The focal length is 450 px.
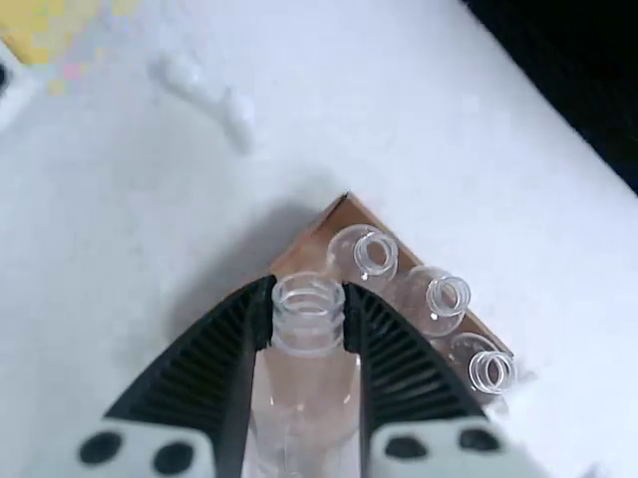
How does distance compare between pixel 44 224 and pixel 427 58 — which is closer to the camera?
pixel 44 224

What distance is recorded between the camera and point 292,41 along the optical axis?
1.245 feet

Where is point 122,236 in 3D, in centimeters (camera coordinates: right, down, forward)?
(-14.4, -0.2, 31.4)

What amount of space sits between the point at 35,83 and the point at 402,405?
0.362m

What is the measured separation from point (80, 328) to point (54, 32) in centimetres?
22.4

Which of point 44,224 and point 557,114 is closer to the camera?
point 44,224

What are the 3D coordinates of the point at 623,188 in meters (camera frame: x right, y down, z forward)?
(0.267, -0.046, 0.409)

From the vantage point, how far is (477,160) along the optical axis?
1.266ft

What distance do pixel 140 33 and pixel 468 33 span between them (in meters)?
0.286

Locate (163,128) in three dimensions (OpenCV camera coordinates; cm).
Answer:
(-12.4, -8.3, 33.9)

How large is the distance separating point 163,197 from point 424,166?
0.678ft

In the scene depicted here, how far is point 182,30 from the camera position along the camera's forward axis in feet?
1.186

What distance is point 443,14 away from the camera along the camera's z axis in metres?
0.418

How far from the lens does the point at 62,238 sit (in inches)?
12.02

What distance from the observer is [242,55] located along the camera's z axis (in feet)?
1.204

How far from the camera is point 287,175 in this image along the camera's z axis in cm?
34.9

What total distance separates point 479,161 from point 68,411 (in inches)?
14.02

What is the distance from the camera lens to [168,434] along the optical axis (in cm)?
7.5

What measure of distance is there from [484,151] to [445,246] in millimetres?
97

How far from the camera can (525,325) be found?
355mm
